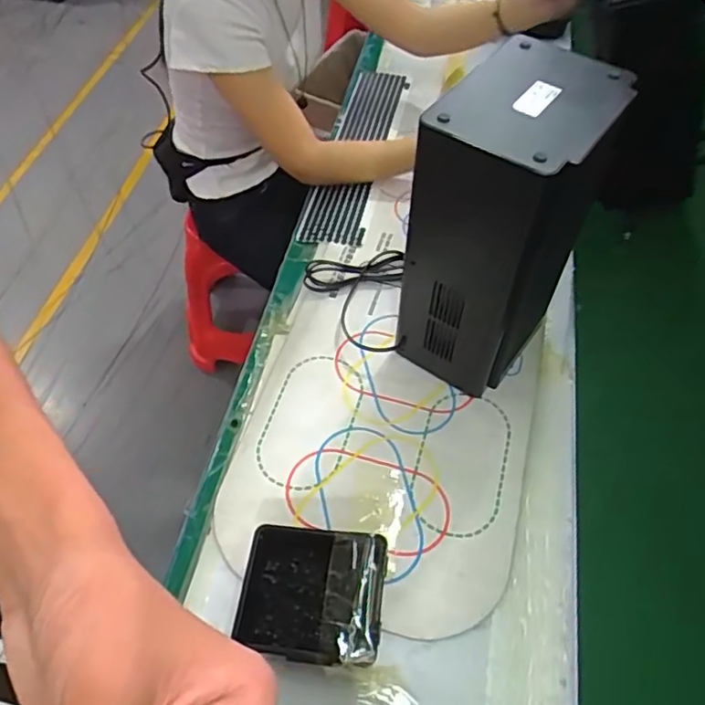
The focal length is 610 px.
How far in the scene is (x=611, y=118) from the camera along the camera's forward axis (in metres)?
0.556

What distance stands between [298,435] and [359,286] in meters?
0.249

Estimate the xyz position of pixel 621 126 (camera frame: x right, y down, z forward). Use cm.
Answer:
(24.3, -20.4, 55.1)

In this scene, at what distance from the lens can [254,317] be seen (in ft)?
5.936

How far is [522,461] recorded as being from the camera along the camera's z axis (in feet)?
2.397

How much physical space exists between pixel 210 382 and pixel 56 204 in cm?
89.2

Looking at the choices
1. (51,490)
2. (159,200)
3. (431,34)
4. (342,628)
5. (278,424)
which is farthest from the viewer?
(159,200)

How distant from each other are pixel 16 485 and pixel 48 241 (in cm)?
204.4

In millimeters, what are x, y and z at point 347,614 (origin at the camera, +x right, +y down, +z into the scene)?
(-5, 247, 577)

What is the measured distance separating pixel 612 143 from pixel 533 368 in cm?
35.0

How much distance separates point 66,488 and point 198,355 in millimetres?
1490

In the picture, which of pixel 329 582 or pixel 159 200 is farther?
pixel 159 200

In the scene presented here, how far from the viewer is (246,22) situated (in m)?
0.859

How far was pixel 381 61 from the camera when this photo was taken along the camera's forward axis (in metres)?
1.236

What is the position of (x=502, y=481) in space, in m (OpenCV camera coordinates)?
(0.177, 0.153, 0.720)

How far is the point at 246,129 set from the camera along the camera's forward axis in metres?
1.064

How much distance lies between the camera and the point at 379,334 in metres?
0.835

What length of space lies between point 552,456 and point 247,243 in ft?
2.432

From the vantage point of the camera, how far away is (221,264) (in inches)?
53.96

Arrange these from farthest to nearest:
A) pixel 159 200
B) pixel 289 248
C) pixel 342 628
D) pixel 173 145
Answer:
pixel 159 200
pixel 173 145
pixel 289 248
pixel 342 628

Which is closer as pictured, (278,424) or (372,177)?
(278,424)

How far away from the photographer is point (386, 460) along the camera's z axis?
29.05 inches

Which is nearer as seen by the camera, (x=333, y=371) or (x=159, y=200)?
(x=333, y=371)
